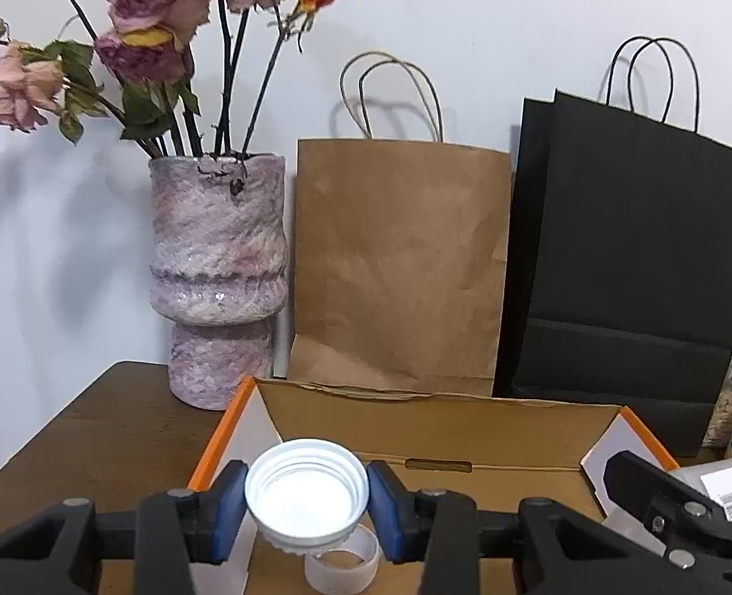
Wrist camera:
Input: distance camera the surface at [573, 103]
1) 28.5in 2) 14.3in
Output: 2
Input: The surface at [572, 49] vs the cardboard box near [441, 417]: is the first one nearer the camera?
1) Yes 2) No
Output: 2
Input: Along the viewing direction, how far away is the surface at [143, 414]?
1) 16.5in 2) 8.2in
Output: 1
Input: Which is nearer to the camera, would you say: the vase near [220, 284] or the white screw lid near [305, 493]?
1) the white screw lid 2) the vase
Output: 1
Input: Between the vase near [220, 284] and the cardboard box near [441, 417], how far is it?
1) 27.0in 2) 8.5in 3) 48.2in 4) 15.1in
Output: 2
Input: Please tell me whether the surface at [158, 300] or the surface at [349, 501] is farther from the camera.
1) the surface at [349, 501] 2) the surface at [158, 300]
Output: 2
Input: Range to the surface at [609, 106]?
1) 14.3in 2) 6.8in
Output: 1
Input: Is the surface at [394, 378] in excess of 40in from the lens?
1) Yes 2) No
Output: 2
